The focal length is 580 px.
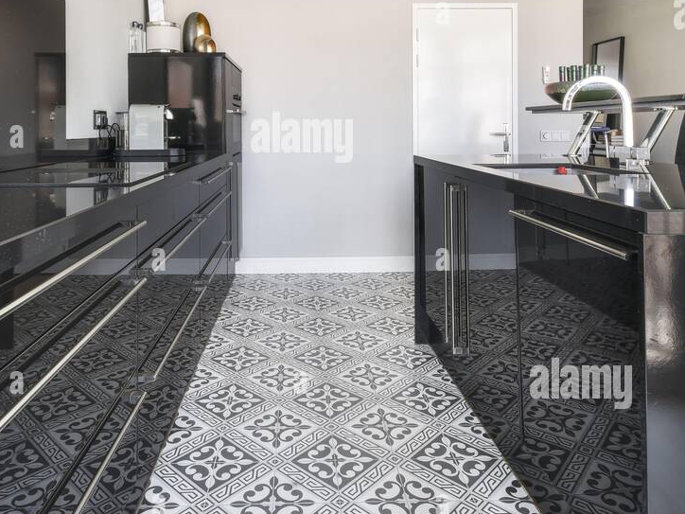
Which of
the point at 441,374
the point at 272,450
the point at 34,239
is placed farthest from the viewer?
the point at 441,374

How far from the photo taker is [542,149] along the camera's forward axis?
511 centimetres

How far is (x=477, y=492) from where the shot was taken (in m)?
1.86

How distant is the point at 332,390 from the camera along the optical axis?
2.55 m

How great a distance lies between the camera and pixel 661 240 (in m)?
1.08

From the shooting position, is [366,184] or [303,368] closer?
[303,368]

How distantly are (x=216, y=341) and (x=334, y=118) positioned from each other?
2339 mm

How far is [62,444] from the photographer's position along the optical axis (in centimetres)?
101

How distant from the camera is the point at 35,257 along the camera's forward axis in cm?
87

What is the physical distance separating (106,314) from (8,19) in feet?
4.68

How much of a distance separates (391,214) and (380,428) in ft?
9.27

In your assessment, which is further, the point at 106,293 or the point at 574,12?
the point at 574,12

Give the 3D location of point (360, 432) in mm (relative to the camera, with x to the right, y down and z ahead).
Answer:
(54, 619, 2214)

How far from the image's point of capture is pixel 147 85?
367 cm

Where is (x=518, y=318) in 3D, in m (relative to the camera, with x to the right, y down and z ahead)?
(0.50, 0.17, 1.76)

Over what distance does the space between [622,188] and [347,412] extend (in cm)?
136

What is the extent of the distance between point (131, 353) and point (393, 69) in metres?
3.87

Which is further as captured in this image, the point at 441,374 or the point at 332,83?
the point at 332,83

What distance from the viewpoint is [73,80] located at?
2734 millimetres

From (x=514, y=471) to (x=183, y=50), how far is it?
3.65 m

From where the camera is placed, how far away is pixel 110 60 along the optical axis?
3.29 m

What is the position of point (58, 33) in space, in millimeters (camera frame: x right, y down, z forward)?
(-1268, -992, 2403)

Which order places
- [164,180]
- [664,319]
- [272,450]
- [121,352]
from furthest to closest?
[272,450] → [164,180] → [121,352] → [664,319]
